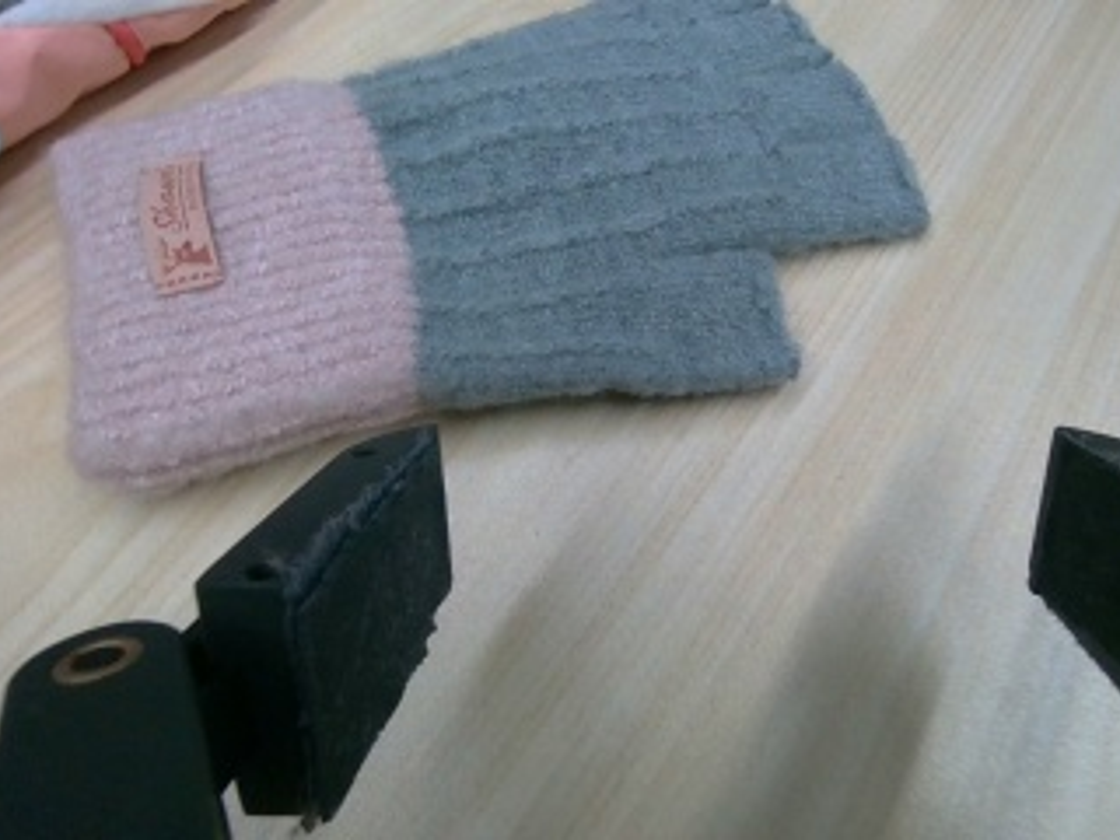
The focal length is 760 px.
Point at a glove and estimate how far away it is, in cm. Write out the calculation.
Position in the image: (502, 211)
Endpoints: (76, 295), (905, 157)
Apparent span = √((905 − 76)² + (295 − 157)²) = 840 px
Real span ≈ 15.3 cm
Distance from the camera = focal length × real span / apparent span = 760 × 15.3 / 840 = 13.8 cm
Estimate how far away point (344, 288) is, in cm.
12.7
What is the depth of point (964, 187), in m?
0.164
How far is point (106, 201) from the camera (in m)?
0.130
